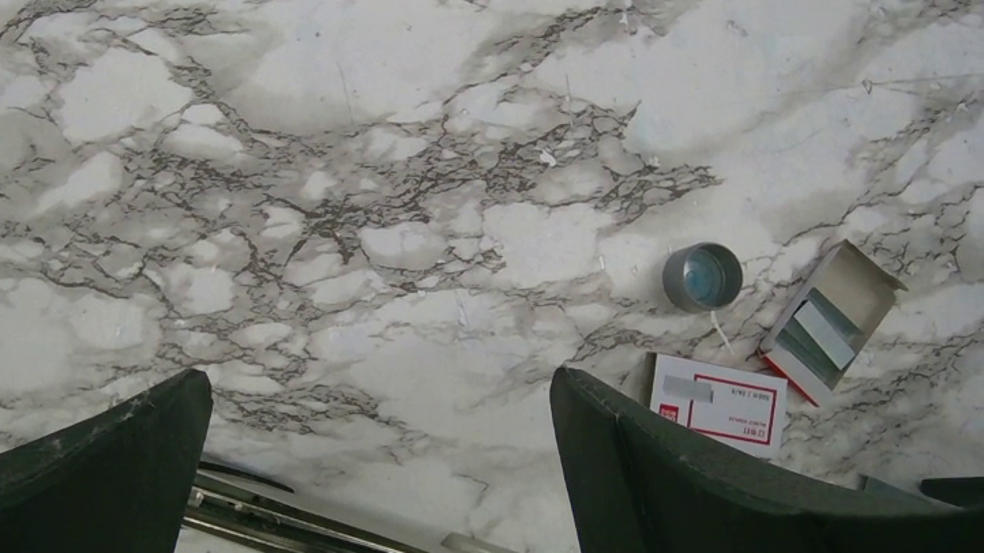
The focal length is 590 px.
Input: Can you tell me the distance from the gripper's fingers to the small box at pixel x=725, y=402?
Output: 204 mm
